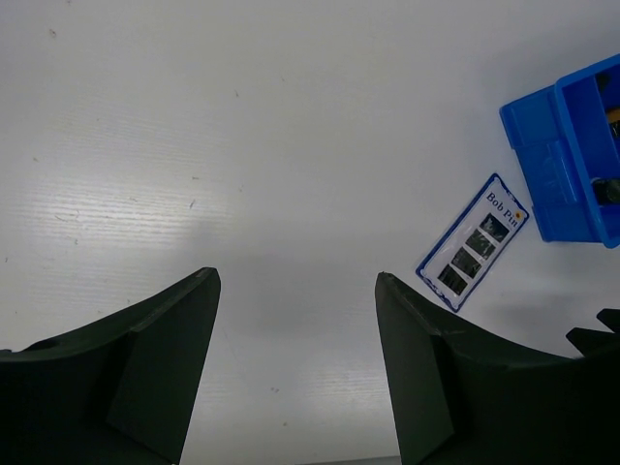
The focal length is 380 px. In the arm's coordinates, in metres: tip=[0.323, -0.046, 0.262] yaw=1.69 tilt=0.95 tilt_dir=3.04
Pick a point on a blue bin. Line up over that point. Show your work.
Blue bin: pixel (558, 131)
Spot straight below the gripper: (233, 260)
Gap right in the picture ≈ 0.338 m
Gap up in the picture ≈ 0.142 m
Picture right, in the arm's axes = (cos(yaw), sin(yaw)) = (cos(1.69), sin(1.69)) = (-0.119, 0.993)
Picture up, in the arm's axes = (-sin(yaw), cos(yaw)) = (-0.993, -0.119)
Move = gap right × picture right + gap up × picture up = 0.338 × (-0.119, 0.993) + 0.142 × (-0.993, -0.119) = (-0.181, 0.319) m
New position = tip + move = (0.323, -0.046) + (-0.181, 0.319) = (0.142, 0.273) m
Distance to move = √((-0.181)² + 0.319²) = 0.367 m
Lined up to begin with (within 0.02 m)? 0.367 ≥ 0.02, so no
